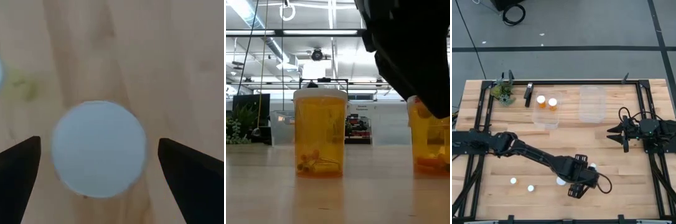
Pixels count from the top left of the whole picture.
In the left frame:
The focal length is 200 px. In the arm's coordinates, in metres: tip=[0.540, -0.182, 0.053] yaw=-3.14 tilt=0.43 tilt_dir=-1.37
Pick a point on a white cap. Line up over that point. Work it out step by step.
White cap: pixel (100, 148)
Spot straight below the gripper: (104, 149)
Error right in the image ≈ -0.002 m
Error up in the image ≈ 0.001 m
Image right, in the arm's axes = (cos(yaw), sin(yaw)) = (cos(-3.14), sin(-3.14)) = (-1.000, -0.002)
Image up, in the arm's axes = (-sin(yaw), cos(yaw)) = (0.002, -1.000)
Move = error right * image right + error up * image up = -0.002 * (-1.000, -0.002) + 0.001 * (0.002, -1.000) = (0.002, -0.001) m
Goal = tip + move = (0.540, -0.182) + (0.002, -0.001) = (0.542, -0.183) m
Distance to move = sqrt(0.002^2 + (-0.001)^2) = 0.002 m
Lined up before the move (within 0.02 m)? 0.002 < 0.02, so yes
